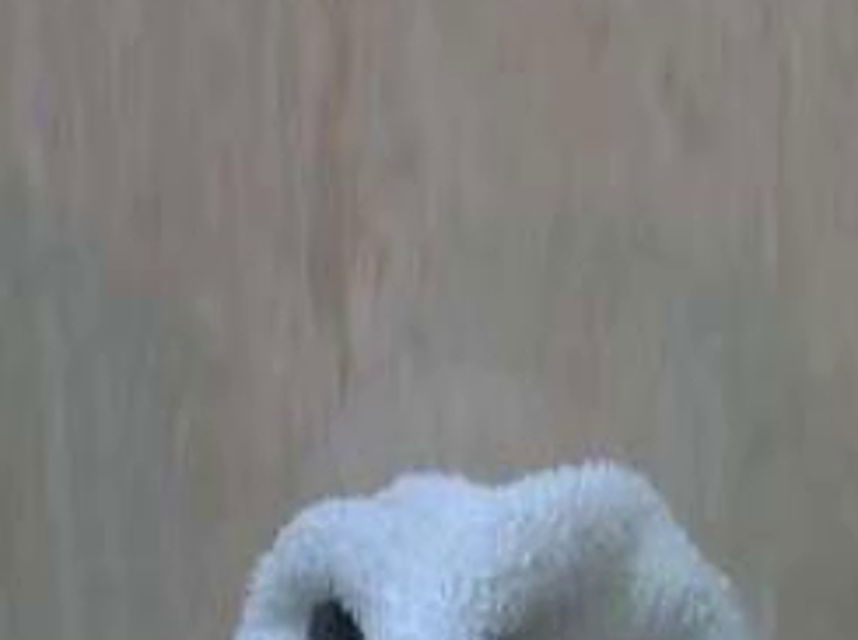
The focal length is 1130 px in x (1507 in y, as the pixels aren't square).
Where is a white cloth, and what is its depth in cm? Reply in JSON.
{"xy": [576, 564], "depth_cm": 18.5}
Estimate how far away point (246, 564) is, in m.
0.268
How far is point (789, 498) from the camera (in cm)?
25.7
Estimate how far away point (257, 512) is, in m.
0.268
